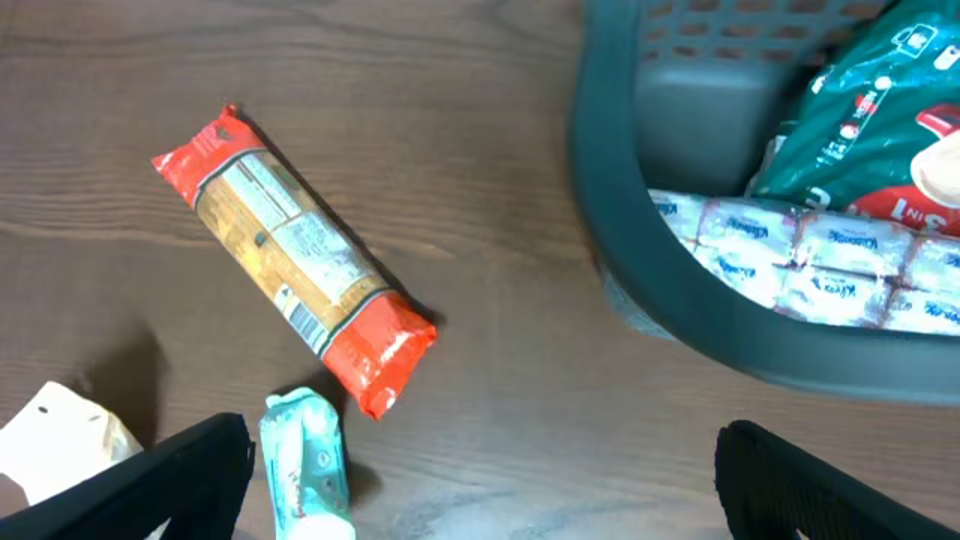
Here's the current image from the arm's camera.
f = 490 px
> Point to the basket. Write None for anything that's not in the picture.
(630,225)
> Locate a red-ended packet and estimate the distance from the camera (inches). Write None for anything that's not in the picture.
(293,255), 15 in
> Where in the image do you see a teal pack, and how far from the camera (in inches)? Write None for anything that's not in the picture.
(308,465), 14 in
